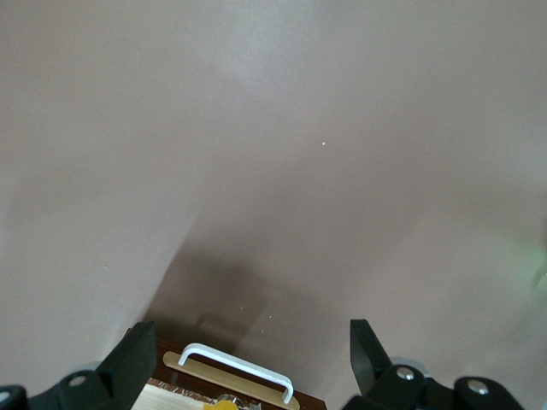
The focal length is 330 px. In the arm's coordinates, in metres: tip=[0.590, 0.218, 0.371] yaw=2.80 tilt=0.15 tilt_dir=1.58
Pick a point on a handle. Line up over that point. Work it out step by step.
Handle: pixel (235, 366)
Going straight down, the gripper lands at: (253, 184)
Gap right in the image ~ -0.030 m
Gap up in the image ~ -0.222 m
Image right, in the arm's axes = (cos(yaw), sin(yaw)) = (cos(2.80), sin(2.80)) = (-0.942, 0.335)
Image up, in the arm's axes = (-sin(yaw), cos(yaw)) = (-0.335, -0.942)
Move = gap right * image right + gap up * image up = -0.030 * (-0.942, 0.335) + (-0.222) * (-0.335, -0.942) = (0.103, 0.199) m
New position = tip + move = (0.590, 0.218) + (0.103, 0.199) = (0.693, 0.417) m
Length of the move = sqrt(0.103**2 + 0.199**2) = 0.224 m
Lined up before the move (within 0.02 m)? 0.224 >= 0.02, so no
